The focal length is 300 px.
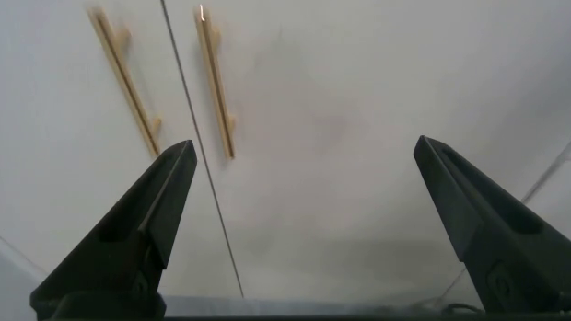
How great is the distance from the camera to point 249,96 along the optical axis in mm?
283

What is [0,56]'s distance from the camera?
0.857 ft

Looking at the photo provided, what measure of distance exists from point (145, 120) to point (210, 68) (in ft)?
0.33

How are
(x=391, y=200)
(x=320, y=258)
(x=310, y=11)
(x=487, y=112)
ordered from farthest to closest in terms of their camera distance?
(x=320, y=258) → (x=391, y=200) → (x=487, y=112) → (x=310, y=11)

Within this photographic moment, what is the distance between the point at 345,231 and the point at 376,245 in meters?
0.07

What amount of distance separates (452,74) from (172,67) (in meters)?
0.24

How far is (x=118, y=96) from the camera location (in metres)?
0.29

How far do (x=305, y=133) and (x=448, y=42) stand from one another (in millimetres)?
150

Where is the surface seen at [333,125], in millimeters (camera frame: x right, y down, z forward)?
(49, -36, 305)

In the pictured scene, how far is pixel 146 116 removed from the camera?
304mm

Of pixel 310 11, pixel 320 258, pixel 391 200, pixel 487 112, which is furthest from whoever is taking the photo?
pixel 320 258

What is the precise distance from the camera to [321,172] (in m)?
0.36

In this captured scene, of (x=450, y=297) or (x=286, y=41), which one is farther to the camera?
(x=450, y=297)

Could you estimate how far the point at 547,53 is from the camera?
24.4cm

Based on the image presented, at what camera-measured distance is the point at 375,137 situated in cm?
31.5

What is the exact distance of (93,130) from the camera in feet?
1.05

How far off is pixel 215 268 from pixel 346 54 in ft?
1.52

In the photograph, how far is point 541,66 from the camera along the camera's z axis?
0.25 meters

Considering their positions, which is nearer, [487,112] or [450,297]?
[487,112]

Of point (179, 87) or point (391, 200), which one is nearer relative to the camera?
point (179, 87)

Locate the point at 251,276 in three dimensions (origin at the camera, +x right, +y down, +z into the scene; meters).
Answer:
(-0.065, 0.226, 0.584)

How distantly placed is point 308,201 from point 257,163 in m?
0.10

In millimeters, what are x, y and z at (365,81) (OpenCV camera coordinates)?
(71, -71, 267)
